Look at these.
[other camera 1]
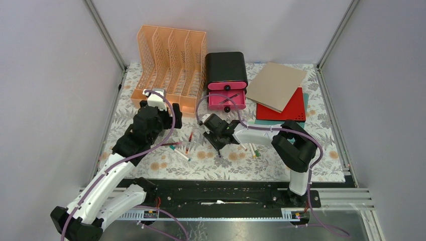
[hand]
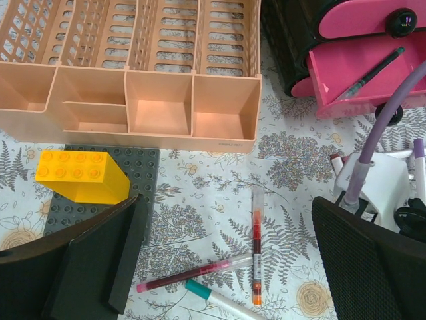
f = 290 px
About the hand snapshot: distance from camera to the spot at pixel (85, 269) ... 9.0 cm
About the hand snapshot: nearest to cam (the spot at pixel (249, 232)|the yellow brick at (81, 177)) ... The yellow brick at (81, 177)
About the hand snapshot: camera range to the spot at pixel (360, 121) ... 42.7 cm
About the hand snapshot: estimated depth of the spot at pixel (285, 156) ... 40.5 cm
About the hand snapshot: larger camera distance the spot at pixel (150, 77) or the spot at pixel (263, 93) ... The spot at pixel (263, 93)
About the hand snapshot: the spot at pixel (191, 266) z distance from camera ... 35.3 cm
